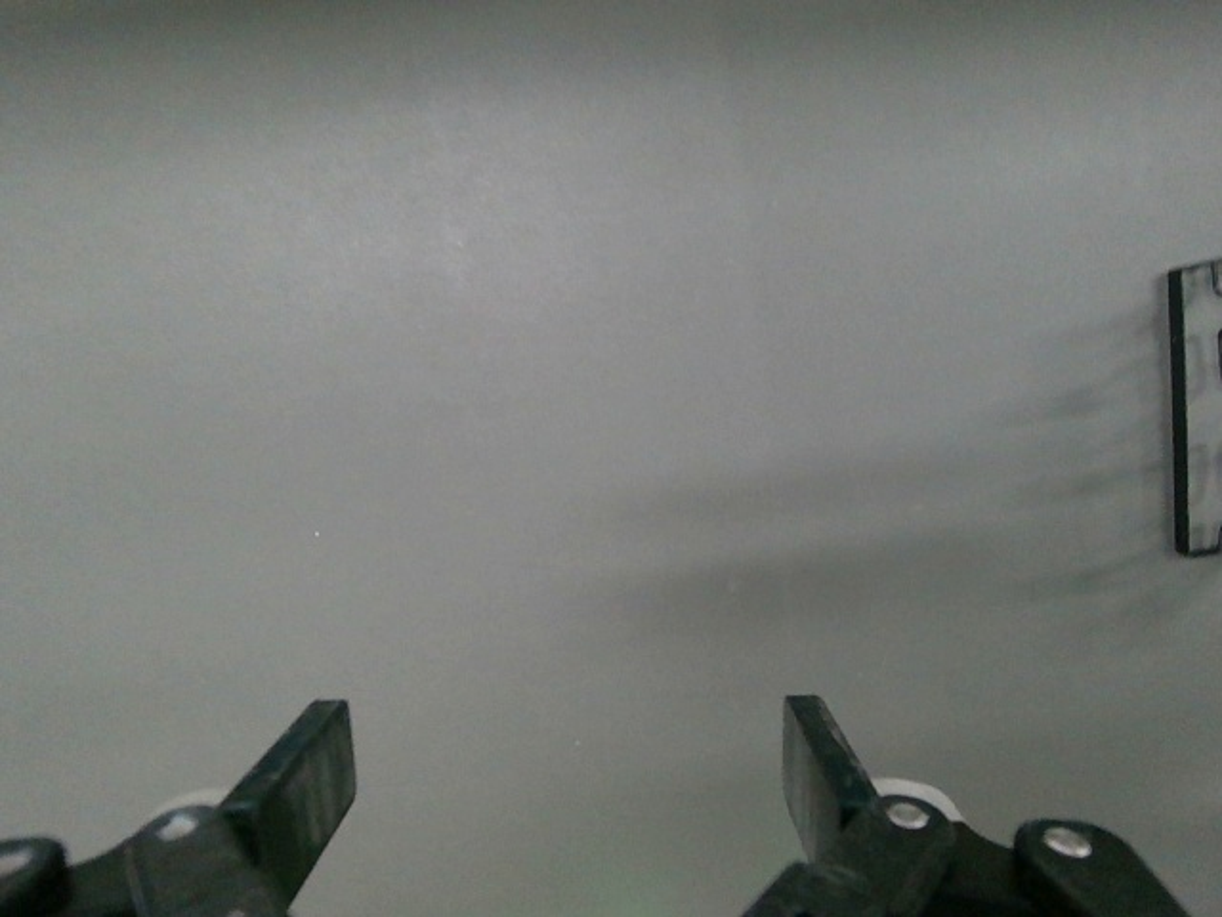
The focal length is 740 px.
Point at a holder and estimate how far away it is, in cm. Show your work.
Location: (1192, 411)
Opposite edges: (1194, 264), (1194, 554)
Size in the image = 554 - 264 = 290 px
Physical size: about 22.6 cm
Depth = focal length * physical size / size in the image = 740 * 22.6 / 290 = 57.7 cm
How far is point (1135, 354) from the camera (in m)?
0.559
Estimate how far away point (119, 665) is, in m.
0.594
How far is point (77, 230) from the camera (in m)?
0.531
